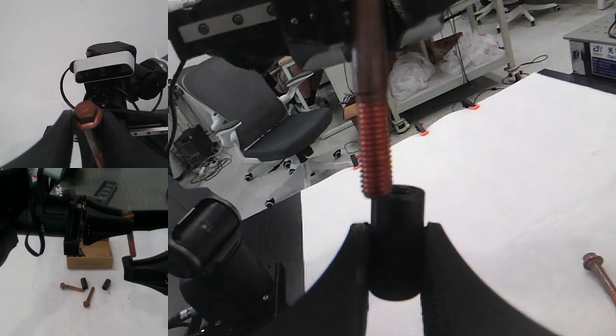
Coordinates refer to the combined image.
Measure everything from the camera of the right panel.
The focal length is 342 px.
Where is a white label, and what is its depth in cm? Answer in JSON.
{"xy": [602, 51], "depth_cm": 69.4}
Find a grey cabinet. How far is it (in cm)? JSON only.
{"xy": [588, 36], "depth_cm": 72.3}
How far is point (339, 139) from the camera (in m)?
2.815
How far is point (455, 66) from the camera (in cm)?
249.8
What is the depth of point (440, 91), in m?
2.468
